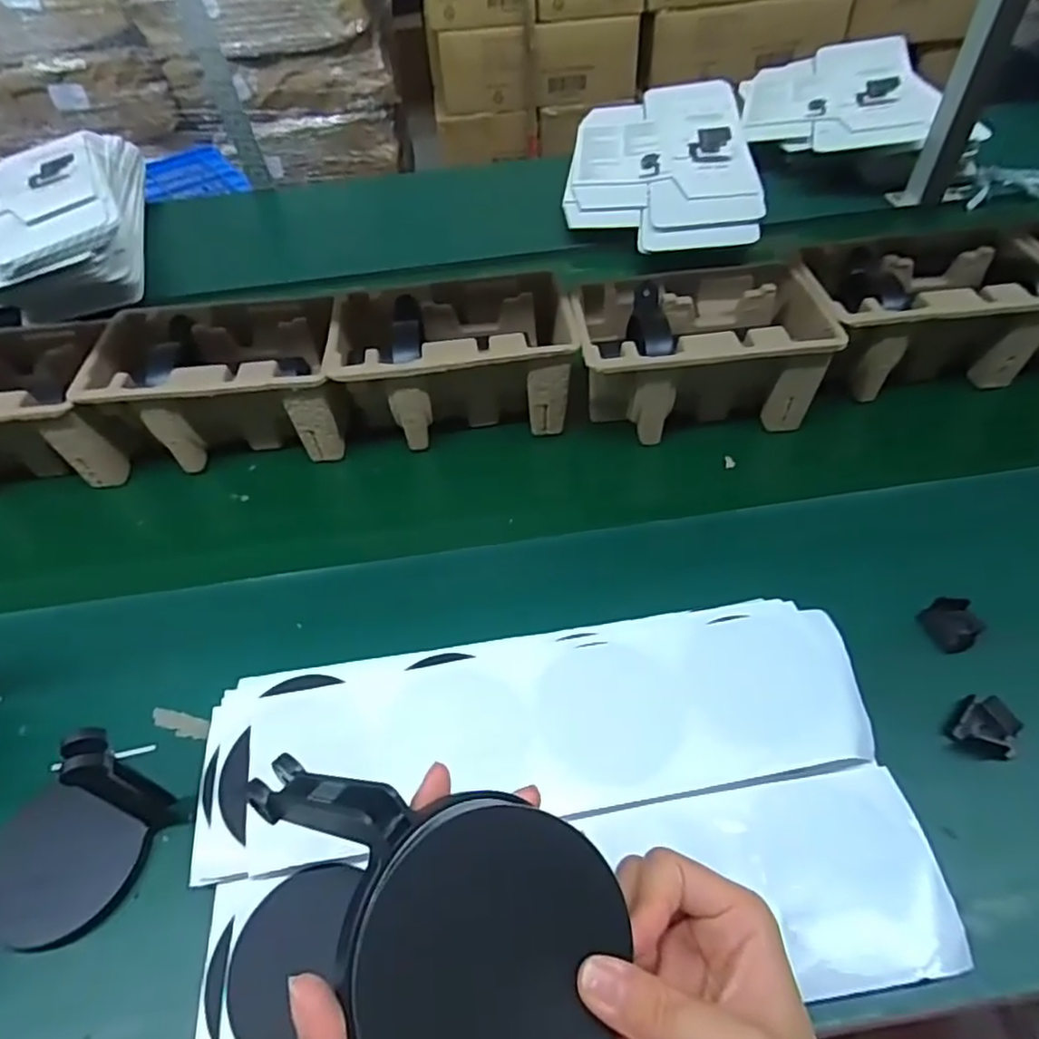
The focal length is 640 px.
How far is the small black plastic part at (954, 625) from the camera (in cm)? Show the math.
Edges: (935, 598), (970, 648)
Real size ≈ 4.4 cm
Size in the image = √((970 - 935)² + (648 - 598)²) = 61 px
Depth = focal length × real size / size in the image = 640 × 4.4 / 61 = 46.2 cm
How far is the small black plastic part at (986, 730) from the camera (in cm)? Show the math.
Edges: (958, 712), (1018, 734)
Real size ≈ 4.2 cm
Size in the image = √((1018 - 958)² + (734 - 712)²) = 64 px
Depth = focal length × real size / size in the image = 640 × 4.2 / 64 = 42.0 cm
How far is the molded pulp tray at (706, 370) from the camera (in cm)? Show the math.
Edges: (583, 362), (848, 338)
Real size ≈ 26.1 cm
Size in the image = √((848 - 583)² + (362 - 338)²) = 266 px
Depth = focal length × real size / size in the image = 640 × 26.1 / 266 = 62.8 cm
